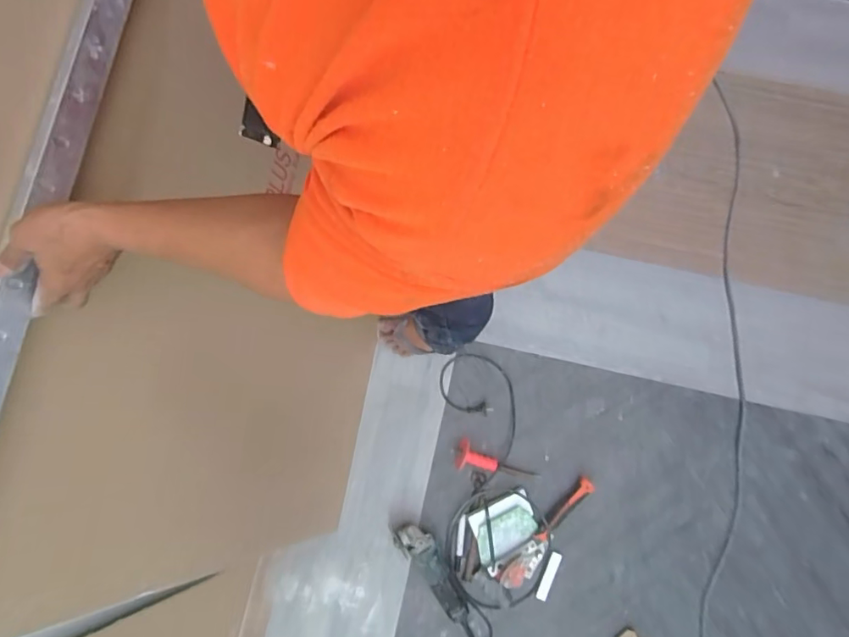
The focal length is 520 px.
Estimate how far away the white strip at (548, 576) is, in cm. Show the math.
Opposite edges: (558, 552), (539, 600)
Real span ≈ 12.6 cm
Span in pixels = √((558 - 539)² + (600 - 552)²) = 52 px
Distance from the camera = focal length · real span / span in pixels = 520 · 12.6 / 52 = 126.0 cm
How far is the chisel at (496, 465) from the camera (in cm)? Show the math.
Opposite edges: (460, 439), (535, 475)
Real span ≈ 20.4 cm
Span in pixels = √((535 - 460)² + (475 - 439)²) = 83 px
Distance from the camera = focal length · real span / span in pixels = 520 · 20.4 / 83 = 127.8 cm
